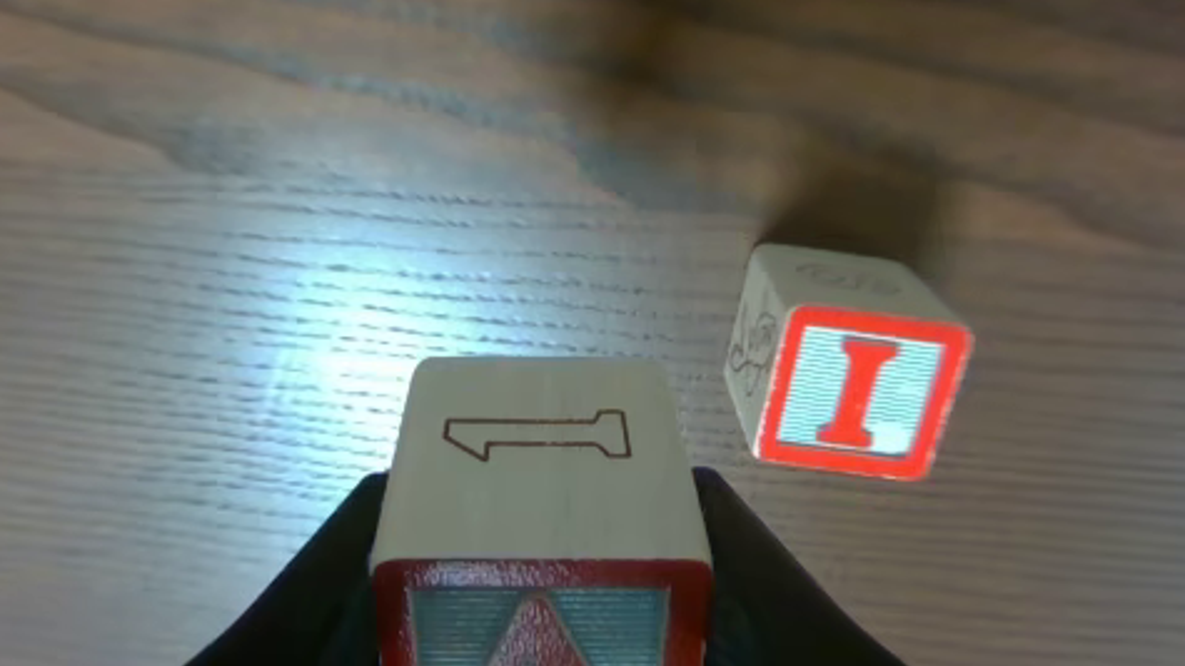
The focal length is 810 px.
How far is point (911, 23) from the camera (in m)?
0.143
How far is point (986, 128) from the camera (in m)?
0.148
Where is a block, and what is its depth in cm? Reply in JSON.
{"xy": [540, 555], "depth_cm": 6.8}
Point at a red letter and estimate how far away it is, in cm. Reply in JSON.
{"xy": [866, 352], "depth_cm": 13.1}
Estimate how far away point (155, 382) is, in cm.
17.6
